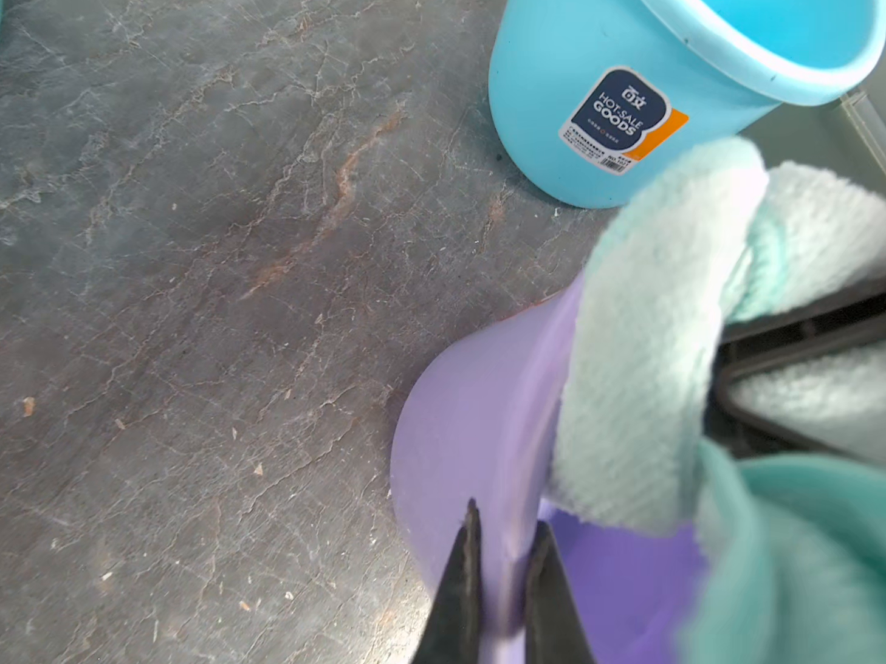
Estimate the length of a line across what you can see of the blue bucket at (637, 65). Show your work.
Real size ≈ 21.5 cm
Edge pixels: (489, 90), (847, 90)
Apparent size = 847 − 489 = 358 px
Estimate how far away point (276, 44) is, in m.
0.291
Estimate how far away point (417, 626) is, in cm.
24.7
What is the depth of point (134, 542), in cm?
21.1
